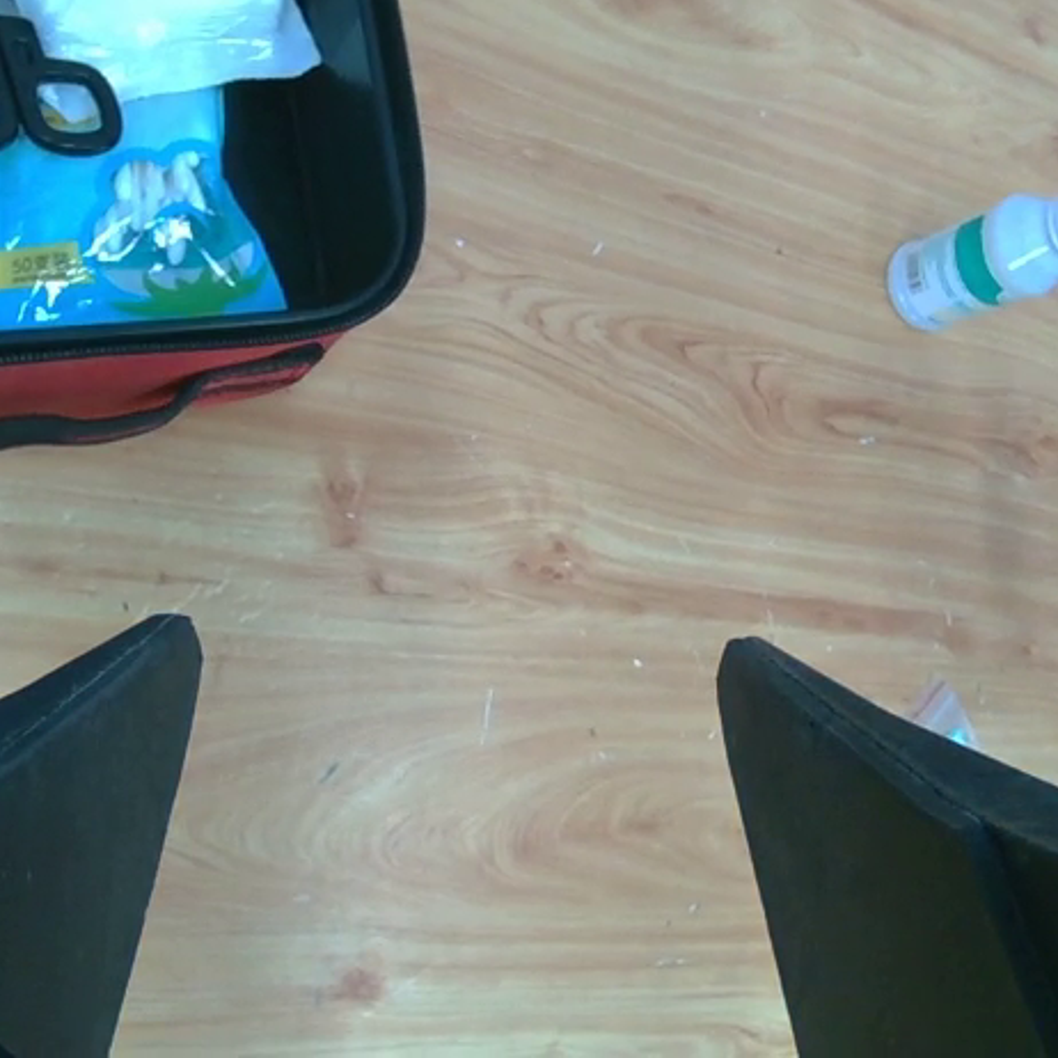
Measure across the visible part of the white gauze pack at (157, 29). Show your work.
Actual size ≈ 8.4 cm
Opposite edges: (37, 29), (308, 29)
Apparent size = 308 − 37 = 271 px
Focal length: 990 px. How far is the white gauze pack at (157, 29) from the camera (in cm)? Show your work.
Depth = focal length × actual size ÷ apparent size = 990 × 8.4 ÷ 271 = 30.7 cm
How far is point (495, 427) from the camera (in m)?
0.39
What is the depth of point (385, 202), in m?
0.30
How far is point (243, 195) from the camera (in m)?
0.33
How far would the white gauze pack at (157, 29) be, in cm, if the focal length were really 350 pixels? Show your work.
Depth = focal length × actual size ÷ apparent size = 350 × 8.4 ÷ 271 = 10.8 cm
